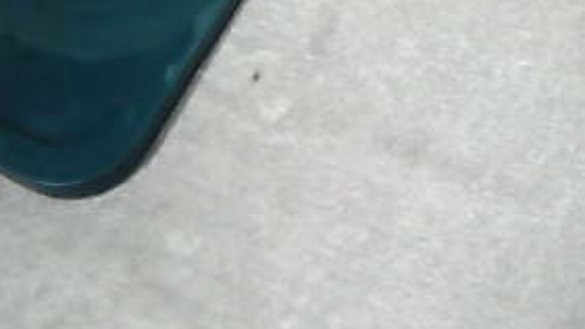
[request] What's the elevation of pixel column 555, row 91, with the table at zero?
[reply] 0 mm
